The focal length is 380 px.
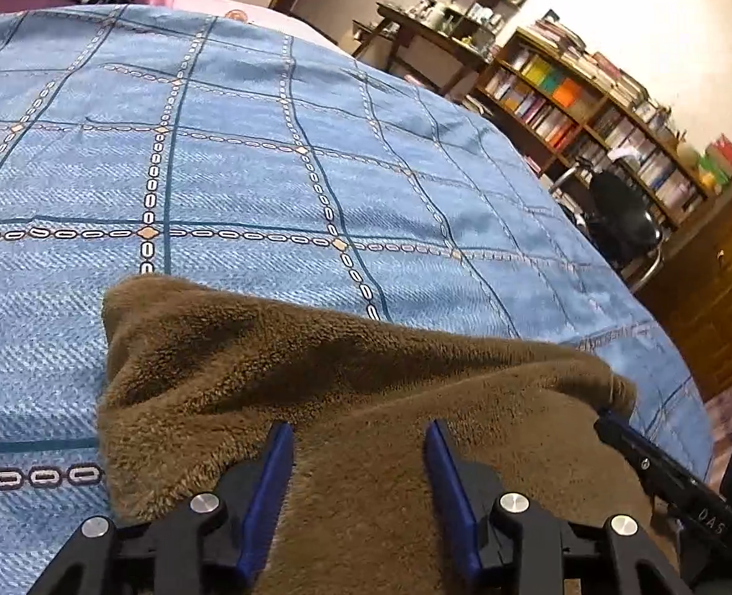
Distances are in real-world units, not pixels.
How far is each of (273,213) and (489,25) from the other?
3.123m

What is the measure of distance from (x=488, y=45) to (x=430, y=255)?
3.034 m

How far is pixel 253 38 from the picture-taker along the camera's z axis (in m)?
0.451

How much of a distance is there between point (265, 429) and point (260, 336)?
30 mm

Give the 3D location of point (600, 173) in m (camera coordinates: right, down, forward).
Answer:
(1.138, -0.632, 1.543)

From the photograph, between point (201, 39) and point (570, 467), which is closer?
point (570, 467)

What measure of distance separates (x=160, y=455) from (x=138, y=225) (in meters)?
0.149

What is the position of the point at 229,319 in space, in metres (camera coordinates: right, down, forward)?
(-0.044, 0.007, 0.119)

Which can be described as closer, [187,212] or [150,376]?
[150,376]

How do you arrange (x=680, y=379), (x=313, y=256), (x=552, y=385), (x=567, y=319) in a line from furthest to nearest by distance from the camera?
(x=680, y=379)
(x=567, y=319)
(x=313, y=256)
(x=552, y=385)

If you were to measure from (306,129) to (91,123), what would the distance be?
0.219 meters

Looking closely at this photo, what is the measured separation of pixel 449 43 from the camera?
2274 millimetres

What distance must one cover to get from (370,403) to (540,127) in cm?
253.0

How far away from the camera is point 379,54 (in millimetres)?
3042

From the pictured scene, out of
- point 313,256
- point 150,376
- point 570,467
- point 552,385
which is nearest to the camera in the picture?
point 150,376

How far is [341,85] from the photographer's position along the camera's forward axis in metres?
0.506

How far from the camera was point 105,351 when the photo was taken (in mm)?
130

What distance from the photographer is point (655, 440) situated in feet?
0.990

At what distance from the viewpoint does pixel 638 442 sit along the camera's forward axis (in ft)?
0.559

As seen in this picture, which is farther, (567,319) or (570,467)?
(567,319)

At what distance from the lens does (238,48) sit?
0.420 m

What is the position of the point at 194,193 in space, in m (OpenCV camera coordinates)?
(-0.112, -0.071, 0.228)

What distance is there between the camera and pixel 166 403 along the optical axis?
0.099 meters
